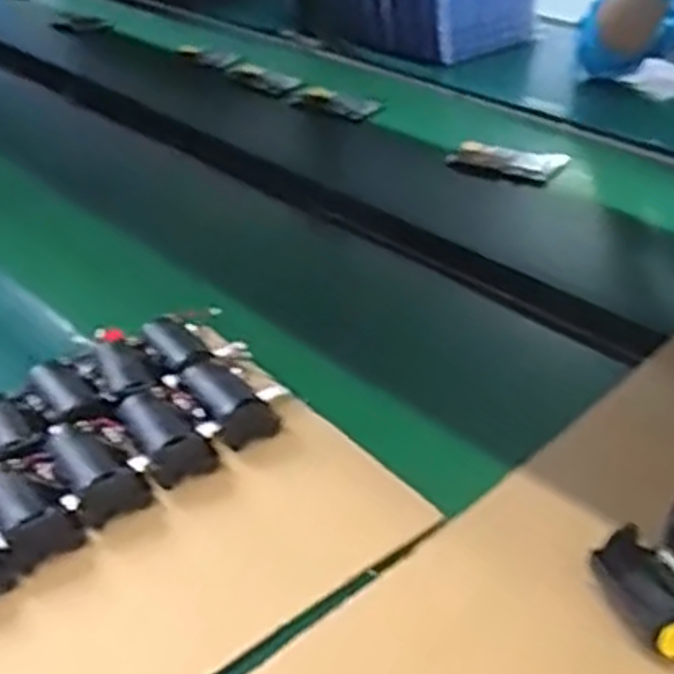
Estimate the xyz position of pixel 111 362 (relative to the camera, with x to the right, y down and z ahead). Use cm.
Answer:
(-16.7, 1.8, 69.4)

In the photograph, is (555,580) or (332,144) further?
(332,144)

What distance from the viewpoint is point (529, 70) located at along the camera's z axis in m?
1.420

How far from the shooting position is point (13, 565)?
58.2 centimetres

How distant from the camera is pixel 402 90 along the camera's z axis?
131.3 cm

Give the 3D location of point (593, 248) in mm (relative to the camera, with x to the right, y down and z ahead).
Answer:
(366, -127, 1314)

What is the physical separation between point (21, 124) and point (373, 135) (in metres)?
0.528

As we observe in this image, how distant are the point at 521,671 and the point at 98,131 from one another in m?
0.943

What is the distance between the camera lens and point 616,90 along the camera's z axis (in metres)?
1.316

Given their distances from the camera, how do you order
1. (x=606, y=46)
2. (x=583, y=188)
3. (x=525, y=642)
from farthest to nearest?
(x=583, y=188)
(x=606, y=46)
(x=525, y=642)

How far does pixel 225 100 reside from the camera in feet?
4.953

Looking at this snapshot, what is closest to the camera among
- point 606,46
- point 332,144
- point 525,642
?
point 525,642

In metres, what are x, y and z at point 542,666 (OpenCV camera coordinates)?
(0.111, 0.177, 0.505)

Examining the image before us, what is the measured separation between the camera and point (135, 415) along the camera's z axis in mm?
645

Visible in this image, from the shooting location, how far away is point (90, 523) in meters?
0.613

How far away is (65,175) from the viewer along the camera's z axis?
123.0 cm

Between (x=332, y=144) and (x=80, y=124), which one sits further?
(x=332, y=144)

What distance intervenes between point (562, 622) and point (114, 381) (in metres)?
0.352

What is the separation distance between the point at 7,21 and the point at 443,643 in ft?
5.541

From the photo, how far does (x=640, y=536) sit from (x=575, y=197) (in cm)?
83.8

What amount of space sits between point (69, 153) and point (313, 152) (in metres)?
0.419

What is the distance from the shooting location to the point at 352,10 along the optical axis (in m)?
1.380
